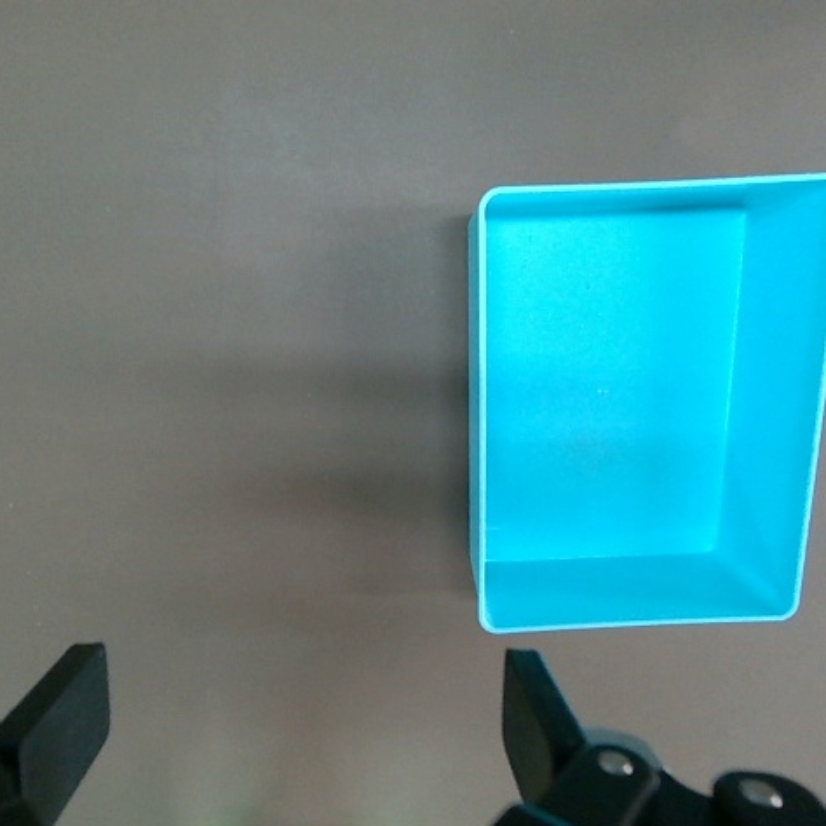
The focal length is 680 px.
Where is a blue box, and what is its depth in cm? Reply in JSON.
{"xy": [652, 347], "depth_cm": 55.4}
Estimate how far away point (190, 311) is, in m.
0.550
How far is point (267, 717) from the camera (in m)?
0.637
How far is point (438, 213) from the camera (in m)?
0.532
